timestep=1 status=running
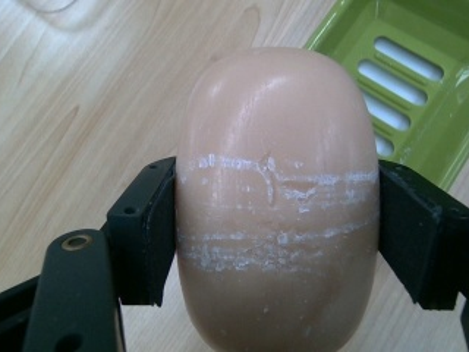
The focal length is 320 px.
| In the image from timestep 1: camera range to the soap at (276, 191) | 7 centimetres |
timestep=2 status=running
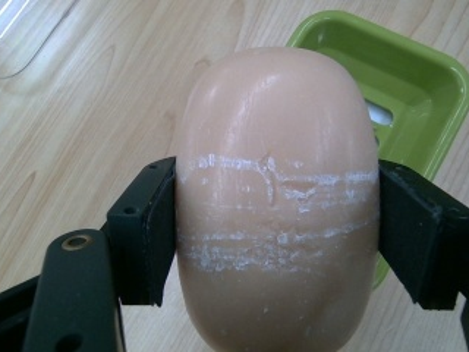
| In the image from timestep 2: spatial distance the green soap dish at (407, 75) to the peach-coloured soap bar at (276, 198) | 14 centimetres |
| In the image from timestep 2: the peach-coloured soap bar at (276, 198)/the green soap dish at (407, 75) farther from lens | The green soap dish |
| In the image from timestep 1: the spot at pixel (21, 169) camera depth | 20 centimetres |
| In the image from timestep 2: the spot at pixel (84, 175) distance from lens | 20 centimetres |
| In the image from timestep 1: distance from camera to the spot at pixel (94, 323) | 5 centimetres |
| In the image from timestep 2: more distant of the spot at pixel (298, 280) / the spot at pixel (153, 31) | The spot at pixel (153, 31) |
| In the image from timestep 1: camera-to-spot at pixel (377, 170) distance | 8 centimetres |
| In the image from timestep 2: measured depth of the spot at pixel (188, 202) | 8 centimetres |
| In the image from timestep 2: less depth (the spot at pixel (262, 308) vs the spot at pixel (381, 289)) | The spot at pixel (262, 308) |
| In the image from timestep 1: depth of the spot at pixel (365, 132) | 8 centimetres |
